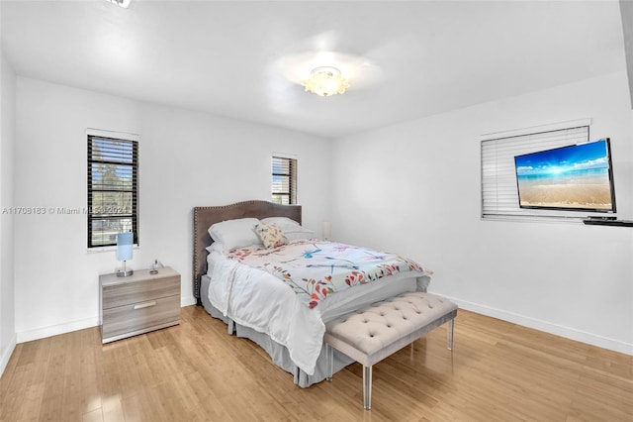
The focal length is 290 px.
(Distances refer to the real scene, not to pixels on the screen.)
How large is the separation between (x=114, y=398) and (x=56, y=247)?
1822 millimetres

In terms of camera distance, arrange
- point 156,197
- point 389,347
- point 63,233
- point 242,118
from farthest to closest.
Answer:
point 242,118
point 156,197
point 63,233
point 389,347

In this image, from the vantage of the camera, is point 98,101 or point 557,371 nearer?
point 557,371

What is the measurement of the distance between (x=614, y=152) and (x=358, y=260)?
8.56 feet

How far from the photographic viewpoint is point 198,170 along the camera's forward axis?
388 cm

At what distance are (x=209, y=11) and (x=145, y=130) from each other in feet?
7.04

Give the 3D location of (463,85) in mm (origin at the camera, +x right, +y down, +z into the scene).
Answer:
(1536, -1309, 2998)

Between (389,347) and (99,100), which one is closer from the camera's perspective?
(389,347)

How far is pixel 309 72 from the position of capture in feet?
8.77

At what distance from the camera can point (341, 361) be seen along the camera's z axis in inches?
91.9

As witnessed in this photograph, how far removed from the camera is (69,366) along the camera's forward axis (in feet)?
7.89

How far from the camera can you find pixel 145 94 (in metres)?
3.22

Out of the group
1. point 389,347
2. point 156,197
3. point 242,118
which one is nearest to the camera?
point 389,347

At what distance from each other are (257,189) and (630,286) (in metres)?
4.36

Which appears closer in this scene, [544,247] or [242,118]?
[544,247]

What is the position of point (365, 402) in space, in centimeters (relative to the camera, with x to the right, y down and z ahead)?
(33, 129, 193)

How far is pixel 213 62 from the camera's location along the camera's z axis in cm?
251

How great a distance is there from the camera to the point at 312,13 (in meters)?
1.85

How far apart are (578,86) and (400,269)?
2570 mm

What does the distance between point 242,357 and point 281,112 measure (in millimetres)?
2961

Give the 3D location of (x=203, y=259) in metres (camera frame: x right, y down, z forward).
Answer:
(-1.50, 0.63, 3.79)

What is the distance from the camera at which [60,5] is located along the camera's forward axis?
1.80 m

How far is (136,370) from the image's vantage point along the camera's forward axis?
2.35 metres
